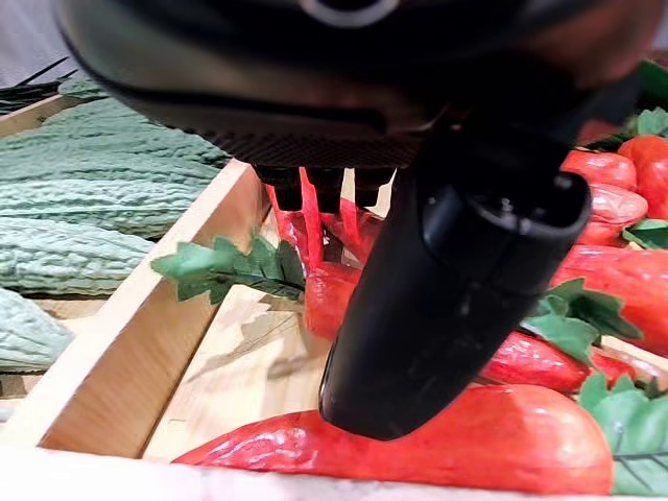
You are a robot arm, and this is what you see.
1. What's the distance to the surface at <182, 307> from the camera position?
Approximately 0.149 m.
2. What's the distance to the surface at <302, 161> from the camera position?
Approximately 0.081 m.
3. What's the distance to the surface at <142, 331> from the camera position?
Approximately 0.126 m.
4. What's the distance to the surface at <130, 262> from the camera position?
Approximately 0.177 m.
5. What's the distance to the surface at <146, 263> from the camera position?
Approximately 0.142 m.
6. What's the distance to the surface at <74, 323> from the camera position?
Approximately 0.179 m.
